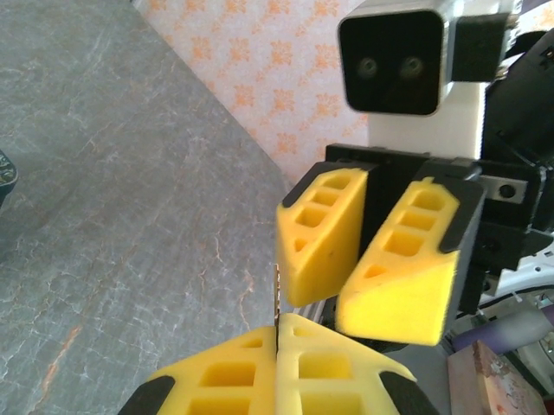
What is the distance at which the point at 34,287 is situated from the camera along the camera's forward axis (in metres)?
0.295

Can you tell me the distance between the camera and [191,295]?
0.403 metres

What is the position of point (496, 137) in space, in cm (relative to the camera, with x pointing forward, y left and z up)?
(18.7, -12.4, 3.9)

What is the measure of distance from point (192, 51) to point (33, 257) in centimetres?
61.0

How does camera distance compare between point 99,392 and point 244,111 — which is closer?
point 99,392

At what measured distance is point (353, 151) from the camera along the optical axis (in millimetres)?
165

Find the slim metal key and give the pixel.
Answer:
(277, 298)

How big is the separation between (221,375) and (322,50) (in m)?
0.700

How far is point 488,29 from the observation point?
11.6cm

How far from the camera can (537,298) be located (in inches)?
30.63

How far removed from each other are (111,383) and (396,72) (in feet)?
1.059

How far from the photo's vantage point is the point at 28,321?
0.914 ft

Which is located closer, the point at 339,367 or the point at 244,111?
the point at 339,367

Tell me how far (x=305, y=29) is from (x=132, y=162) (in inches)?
17.22

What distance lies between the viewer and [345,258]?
14.5cm

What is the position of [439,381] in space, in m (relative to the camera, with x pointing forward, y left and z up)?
(0.676, -0.334, -0.348)

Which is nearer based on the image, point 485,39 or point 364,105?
point 485,39

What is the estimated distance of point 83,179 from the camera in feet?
1.283
